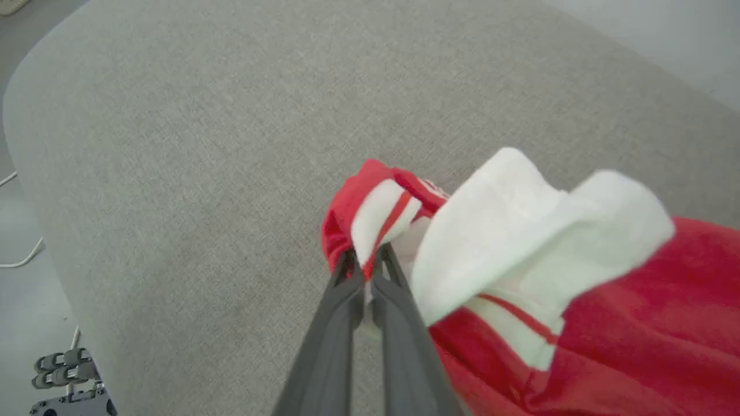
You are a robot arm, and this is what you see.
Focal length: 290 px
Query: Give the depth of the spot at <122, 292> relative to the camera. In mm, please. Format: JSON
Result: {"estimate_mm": 190}
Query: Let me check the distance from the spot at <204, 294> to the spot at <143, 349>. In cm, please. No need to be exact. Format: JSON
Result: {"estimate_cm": 5}
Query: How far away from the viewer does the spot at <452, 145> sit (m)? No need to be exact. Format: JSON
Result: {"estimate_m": 0.19}
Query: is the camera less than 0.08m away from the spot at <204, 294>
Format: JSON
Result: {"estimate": false}
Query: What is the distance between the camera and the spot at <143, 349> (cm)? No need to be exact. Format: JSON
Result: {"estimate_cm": 17}
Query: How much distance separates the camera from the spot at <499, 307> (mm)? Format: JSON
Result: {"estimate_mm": 130}
